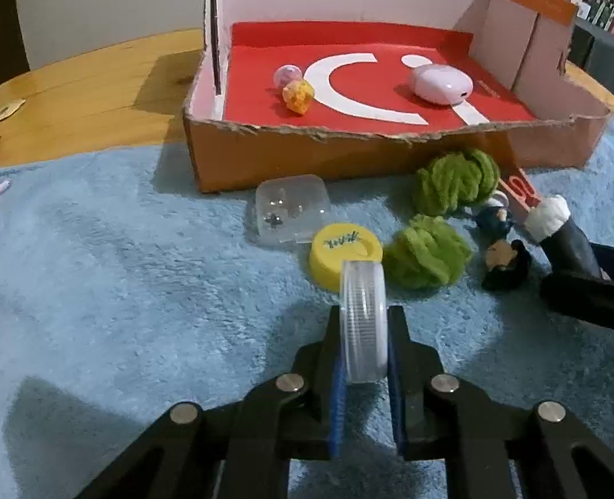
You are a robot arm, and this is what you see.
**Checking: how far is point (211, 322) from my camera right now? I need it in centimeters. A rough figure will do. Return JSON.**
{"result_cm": 13}

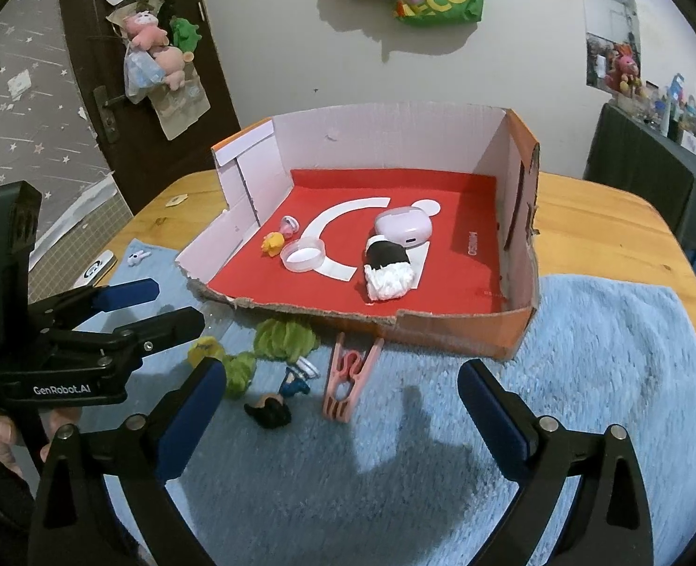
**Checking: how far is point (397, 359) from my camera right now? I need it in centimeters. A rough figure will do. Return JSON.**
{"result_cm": 18}

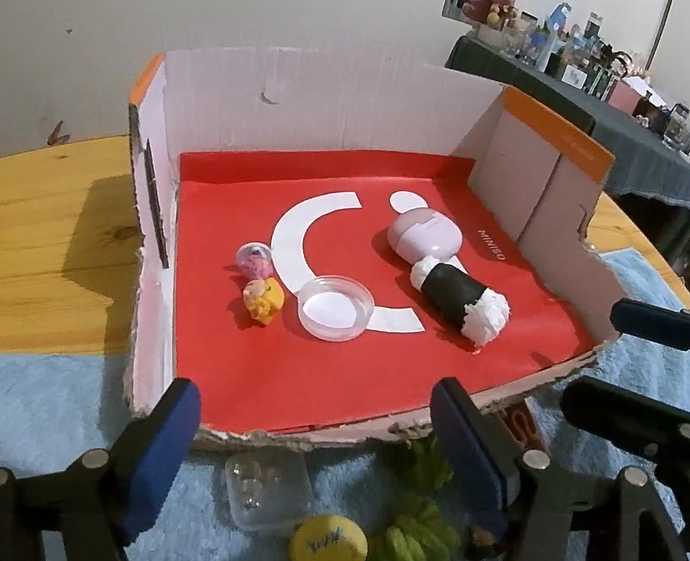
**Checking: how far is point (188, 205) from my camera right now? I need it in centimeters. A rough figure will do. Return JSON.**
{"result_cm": 25}

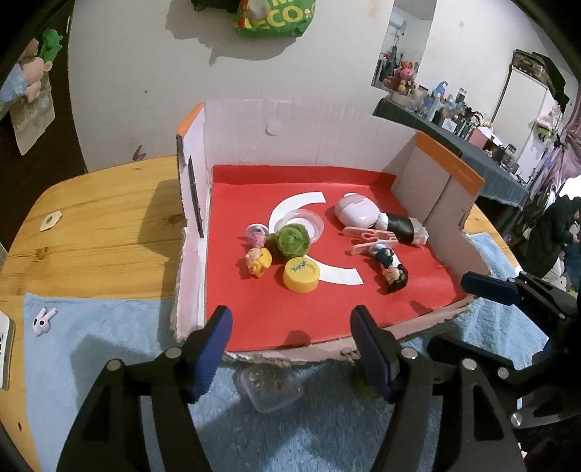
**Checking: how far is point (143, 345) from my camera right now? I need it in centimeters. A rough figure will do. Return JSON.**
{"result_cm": 13}

